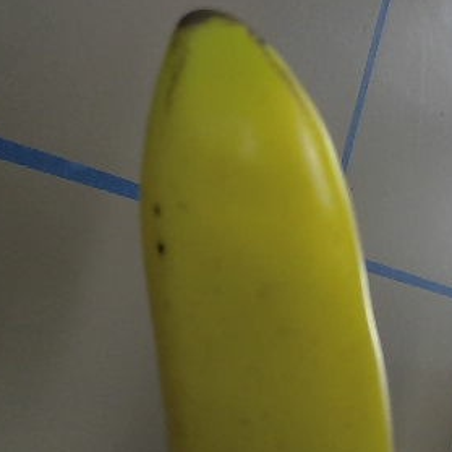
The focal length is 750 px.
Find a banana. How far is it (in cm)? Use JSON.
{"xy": [271, 370], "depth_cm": 11.2}
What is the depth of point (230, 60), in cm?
12.7
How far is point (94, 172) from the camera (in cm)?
41.6
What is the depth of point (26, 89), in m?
0.377
